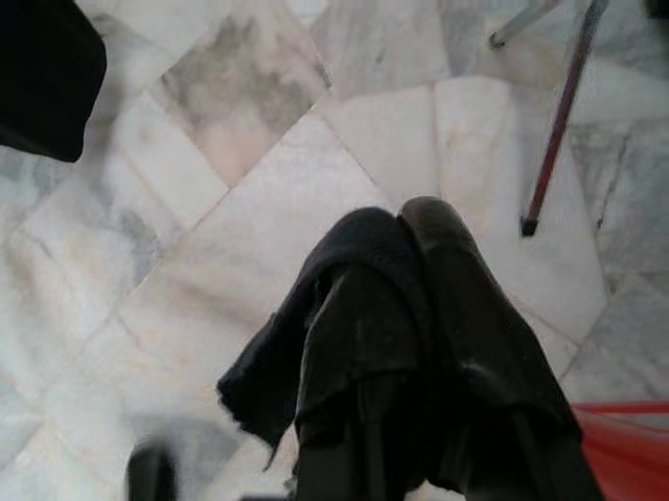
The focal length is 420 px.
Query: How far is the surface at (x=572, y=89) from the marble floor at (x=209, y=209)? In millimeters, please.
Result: Roughly 611 millimeters in a straight line.
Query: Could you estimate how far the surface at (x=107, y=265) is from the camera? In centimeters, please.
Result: The surface at (x=107, y=265) sits about 76.6 centimeters away.
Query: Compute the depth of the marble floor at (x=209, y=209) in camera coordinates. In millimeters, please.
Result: 785 millimeters.
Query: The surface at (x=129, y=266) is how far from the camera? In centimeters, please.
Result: That's 76.2 centimeters.
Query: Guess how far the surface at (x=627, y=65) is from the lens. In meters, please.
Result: 0.840 meters or so.
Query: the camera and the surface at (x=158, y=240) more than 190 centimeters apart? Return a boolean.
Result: false
